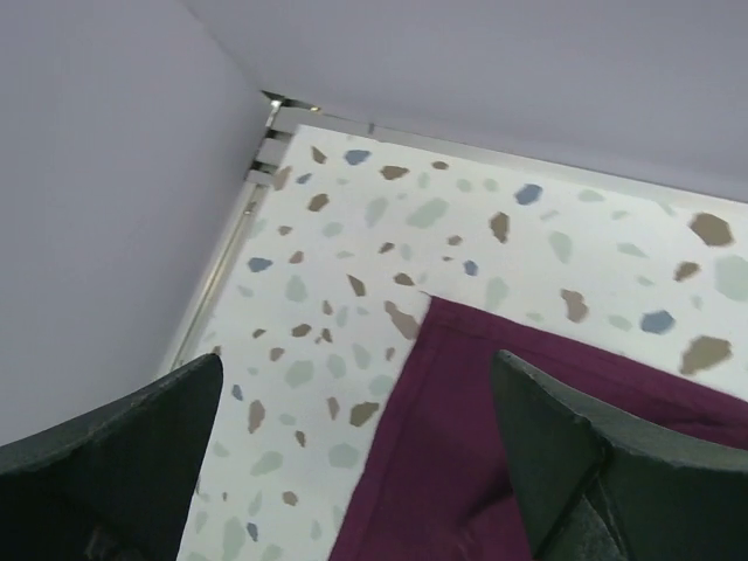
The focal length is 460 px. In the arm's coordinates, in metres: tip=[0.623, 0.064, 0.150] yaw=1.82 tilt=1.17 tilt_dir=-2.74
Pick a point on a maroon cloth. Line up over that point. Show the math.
Maroon cloth: pixel (433, 499)
Spot straight below the gripper: (435, 389)
Error right in the image: about -0.004 m
Error up in the image: about -0.059 m
Image right, in the arm's axes = (cos(yaw), sin(yaw)) = (cos(1.82), sin(1.82)) = (-0.247, 0.969)
Image up, in the arm's axes = (-sin(yaw), cos(yaw)) = (-0.969, -0.247)
Move = error right * image right + error up * image up = -0.004 * (-0.247, 0.969) + (-0.059) * (-0.969, -0.247) = (0.058, 0.011) m
Goal = tip + move = (0.623, 0.064) + (0.058, 0.011) = (0.681, 0.075) m
Length of the move = sqrt(0.058^2 + 0.011^2) = 0.059 m
Lined up before the move (within 0.02 m)? 0.059 >= 0.02, so no
